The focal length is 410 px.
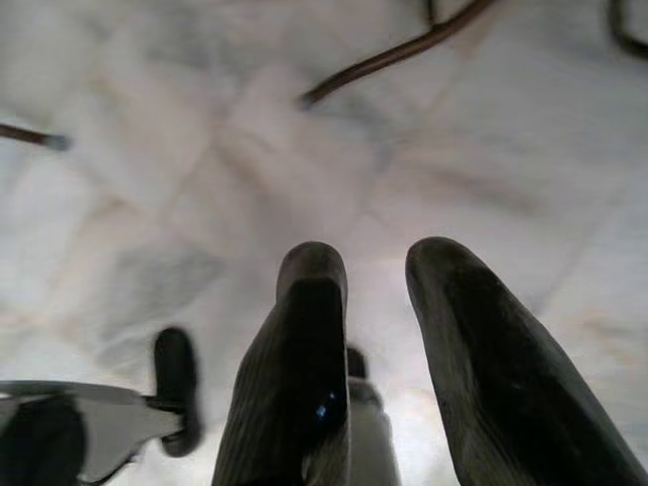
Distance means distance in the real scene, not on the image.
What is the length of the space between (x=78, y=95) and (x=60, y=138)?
0.097 meters

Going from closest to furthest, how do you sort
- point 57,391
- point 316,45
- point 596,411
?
1. point 596,411
2. point 57,391
3. point 316,45

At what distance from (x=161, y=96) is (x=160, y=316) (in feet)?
1.374

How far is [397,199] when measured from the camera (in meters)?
0.659

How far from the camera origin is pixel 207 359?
2.109ft

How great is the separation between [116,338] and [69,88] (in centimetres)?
52.4

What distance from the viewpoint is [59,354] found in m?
0.658

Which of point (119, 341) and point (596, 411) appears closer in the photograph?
point (596, 411)

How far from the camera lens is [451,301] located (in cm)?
7.2

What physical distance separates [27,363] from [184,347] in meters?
0.265

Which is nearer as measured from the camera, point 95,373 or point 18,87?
point 95,373

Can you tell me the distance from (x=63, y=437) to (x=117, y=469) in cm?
10.8

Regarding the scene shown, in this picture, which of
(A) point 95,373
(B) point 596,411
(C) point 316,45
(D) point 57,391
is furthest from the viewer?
(C) point 316,45

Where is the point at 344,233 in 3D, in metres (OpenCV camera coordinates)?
(0.035, -0.008, 0.656)

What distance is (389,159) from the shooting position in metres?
0.669

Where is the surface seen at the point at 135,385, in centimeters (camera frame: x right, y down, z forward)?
(-29.7, 23.2, 64.4)

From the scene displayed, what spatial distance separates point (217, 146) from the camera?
70.6 centimetres

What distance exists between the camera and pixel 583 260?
639 mm

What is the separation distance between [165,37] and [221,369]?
0.649m

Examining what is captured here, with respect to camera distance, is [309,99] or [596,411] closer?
[596,411]

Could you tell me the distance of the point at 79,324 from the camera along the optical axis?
0.661m

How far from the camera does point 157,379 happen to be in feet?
2.022

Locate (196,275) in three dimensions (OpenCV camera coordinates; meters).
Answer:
(-0.203, 0.060, 0.659)
